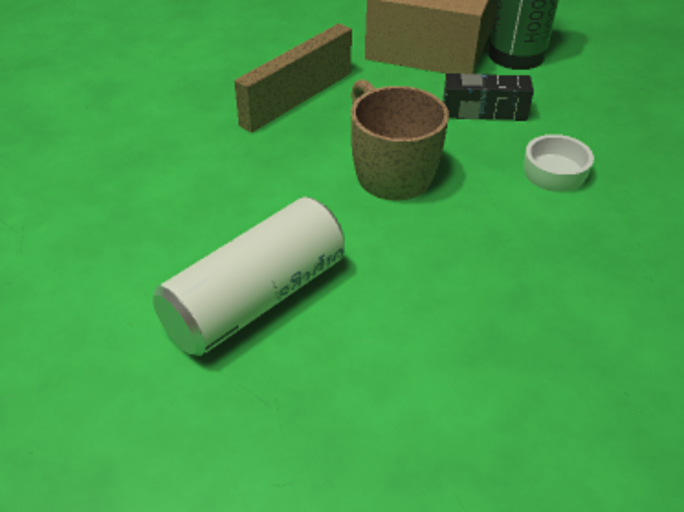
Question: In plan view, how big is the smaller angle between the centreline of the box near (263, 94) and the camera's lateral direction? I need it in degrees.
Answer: 48°

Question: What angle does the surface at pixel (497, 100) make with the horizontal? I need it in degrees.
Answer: 89°

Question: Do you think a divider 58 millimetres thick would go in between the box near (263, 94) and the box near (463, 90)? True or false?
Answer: true

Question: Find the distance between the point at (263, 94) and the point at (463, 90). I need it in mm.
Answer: 175 millimetres

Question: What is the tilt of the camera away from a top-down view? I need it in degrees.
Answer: 46°

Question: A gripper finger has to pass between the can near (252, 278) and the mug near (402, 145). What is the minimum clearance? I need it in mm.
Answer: 69 millimetres

